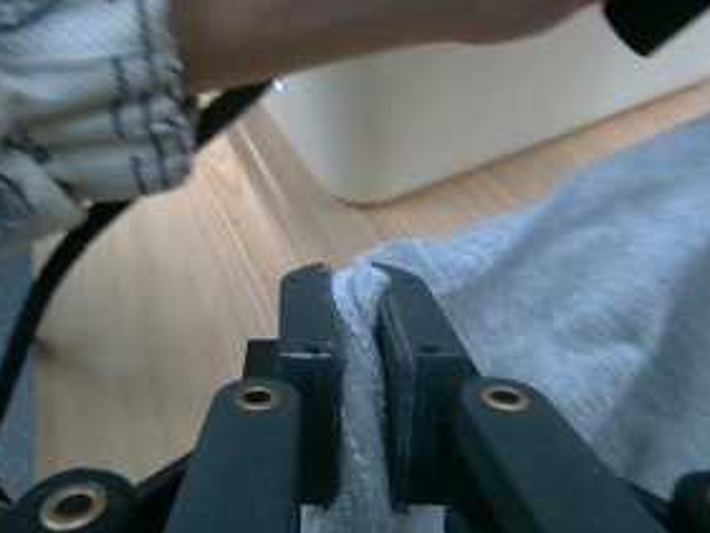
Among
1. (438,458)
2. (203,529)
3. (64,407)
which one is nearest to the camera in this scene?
(203,529)

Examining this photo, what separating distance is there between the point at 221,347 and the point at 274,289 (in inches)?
1.59

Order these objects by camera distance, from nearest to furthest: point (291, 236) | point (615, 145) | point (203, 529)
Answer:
point (203, 529) → point (291, 236) → point (615, 145)

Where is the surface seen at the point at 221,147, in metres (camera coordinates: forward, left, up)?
(0.371, 0.093, 0.082)

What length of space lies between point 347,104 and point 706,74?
23.1 centimetres

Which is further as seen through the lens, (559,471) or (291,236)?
(291,236)

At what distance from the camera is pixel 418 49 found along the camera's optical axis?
0.797ft

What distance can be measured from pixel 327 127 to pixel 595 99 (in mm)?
153

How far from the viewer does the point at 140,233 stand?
0.316 metres

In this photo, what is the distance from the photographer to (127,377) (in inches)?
9.61

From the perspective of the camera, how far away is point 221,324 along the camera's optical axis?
0.856 ft

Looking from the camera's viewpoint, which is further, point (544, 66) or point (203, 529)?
point (544, 66)

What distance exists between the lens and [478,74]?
26.9cm

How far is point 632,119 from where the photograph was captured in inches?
13.23

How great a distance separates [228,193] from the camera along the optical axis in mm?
334

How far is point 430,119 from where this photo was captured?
0.276 m

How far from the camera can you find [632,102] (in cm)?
33.2

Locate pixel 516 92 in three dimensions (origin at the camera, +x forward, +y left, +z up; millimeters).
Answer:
(287, -80, 88)

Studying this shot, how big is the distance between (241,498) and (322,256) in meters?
0.235

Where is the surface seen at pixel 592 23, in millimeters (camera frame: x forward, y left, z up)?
(277, -113, 117)

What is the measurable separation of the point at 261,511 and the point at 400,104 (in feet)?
0.763

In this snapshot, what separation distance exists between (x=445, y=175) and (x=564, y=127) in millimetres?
75

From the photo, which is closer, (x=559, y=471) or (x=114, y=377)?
(x=559, y=471)
